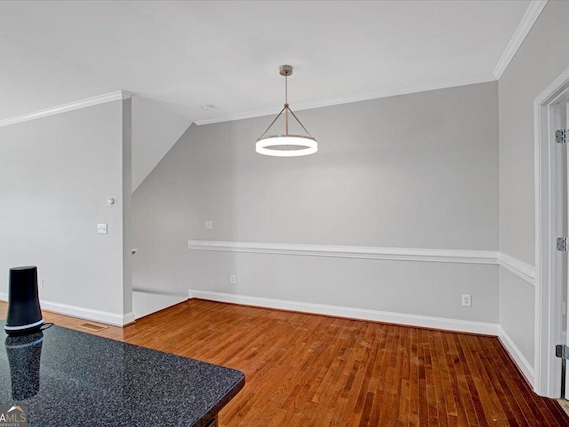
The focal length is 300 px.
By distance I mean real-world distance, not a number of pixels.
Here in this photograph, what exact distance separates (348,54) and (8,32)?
270 cm

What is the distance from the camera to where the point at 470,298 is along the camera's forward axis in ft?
10.6

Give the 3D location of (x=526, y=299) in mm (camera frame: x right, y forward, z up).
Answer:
(1920, 2422, -682)

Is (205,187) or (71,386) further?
(205,187)

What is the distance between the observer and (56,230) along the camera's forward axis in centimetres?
401

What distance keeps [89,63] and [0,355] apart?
8.90 ft

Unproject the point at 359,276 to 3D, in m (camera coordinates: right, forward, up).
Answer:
(0.91, 3.68, -0.76)

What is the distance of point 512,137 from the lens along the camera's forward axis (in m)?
2.70

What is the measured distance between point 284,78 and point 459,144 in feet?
6.50

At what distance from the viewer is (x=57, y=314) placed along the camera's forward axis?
396cm

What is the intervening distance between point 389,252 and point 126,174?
3185mm

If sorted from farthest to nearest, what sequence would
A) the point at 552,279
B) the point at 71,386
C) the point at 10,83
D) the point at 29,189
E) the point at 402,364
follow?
1. the point at 29,189
2. the point at 10,83
3. the point at 402,364
4. the point at 552,279
5. the point at 71,386

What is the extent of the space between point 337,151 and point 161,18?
90.9 inches

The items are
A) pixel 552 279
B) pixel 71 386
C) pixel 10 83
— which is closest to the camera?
pixel 71 386

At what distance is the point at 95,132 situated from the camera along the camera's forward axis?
145 inches

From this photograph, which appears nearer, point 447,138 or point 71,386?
point 71,386

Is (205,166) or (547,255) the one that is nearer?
(547,255)

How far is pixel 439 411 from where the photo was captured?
2.03 metres

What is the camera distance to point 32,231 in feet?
13.9

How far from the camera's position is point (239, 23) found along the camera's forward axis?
2235 mm

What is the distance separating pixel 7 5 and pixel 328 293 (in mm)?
3852

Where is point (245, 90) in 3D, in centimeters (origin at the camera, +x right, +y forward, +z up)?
(-45, 347, 140)

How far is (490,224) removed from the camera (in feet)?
10.3
